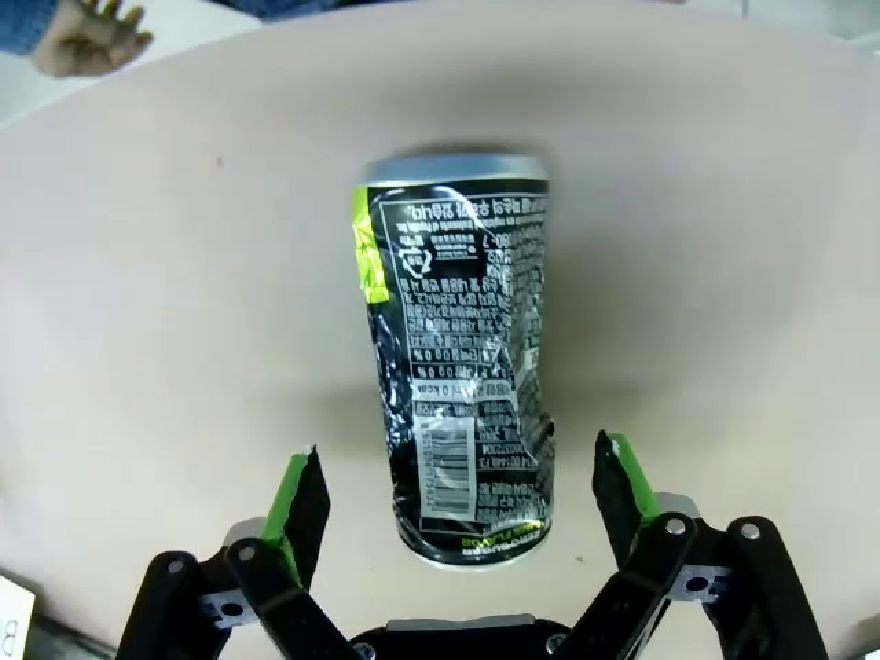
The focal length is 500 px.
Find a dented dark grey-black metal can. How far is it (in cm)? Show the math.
Location: (457, 360)
Edge pixels: (376, 362), (539, 357)
Span in pixels = √((539 - 376)² + (362 - 357)²) = 163 px
Actual span ≈ 4.3 cm
Depth = focal length · actual span / span in pixels = 500 · 4.3 / 163 = 13.2 cm
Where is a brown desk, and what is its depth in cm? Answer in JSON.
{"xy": [167, 304], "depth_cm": 17.3}
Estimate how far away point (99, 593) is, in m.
0.250
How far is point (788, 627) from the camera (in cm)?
6.1
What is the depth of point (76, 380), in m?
0.192
